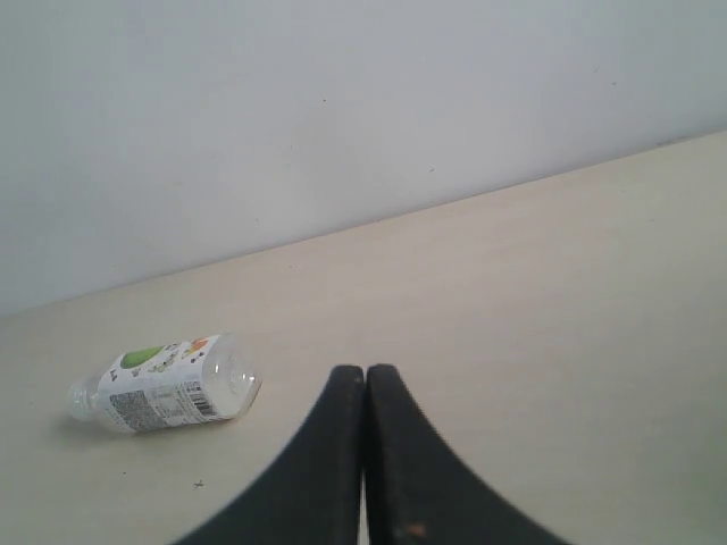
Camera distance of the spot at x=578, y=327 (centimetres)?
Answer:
The spot at x=578, y=327 sits about 42.5 cm away.
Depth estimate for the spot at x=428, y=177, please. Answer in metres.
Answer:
It's roughly 0.689 m from the lens.
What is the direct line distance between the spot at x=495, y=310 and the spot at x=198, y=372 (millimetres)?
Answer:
Just about 254 mm.
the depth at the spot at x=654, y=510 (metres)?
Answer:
About 0.292 m from the camera.
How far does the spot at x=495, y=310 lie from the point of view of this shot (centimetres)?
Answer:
Estimated at 47.9 cm.
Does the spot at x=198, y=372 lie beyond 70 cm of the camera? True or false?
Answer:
False.
